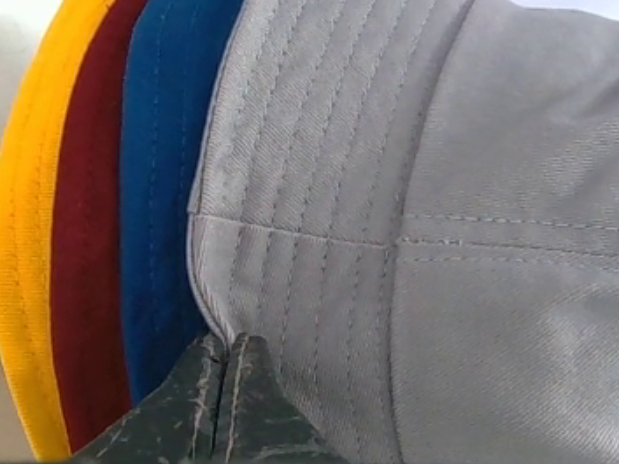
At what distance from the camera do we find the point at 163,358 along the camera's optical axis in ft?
0.448

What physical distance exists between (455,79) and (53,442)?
4.57 inches

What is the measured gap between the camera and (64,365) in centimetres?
13.4

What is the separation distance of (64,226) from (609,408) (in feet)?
0.382

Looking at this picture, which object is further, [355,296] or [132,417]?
[355,296]

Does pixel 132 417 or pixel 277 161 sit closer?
pixel 132 417

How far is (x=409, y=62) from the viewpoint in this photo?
0.518 feet

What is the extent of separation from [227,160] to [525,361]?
72 millimetres

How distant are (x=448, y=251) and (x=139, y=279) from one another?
2.47 inches

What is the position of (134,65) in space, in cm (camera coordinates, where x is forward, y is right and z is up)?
(14.7, -3.8, 3.6)

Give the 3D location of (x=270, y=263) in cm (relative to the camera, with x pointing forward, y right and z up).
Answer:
(14.0, -0.8, -0.7)

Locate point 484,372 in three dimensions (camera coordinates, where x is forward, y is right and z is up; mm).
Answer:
(139, 35, -28)

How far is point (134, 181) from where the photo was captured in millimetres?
140

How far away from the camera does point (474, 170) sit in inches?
5.82

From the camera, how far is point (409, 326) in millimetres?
140

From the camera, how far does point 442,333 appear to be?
0.459 feet

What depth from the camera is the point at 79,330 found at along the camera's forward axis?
0.445ft

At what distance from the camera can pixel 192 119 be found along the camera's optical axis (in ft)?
0.473

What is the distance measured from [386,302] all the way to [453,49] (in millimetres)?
60

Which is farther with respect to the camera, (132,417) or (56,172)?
(56,172)
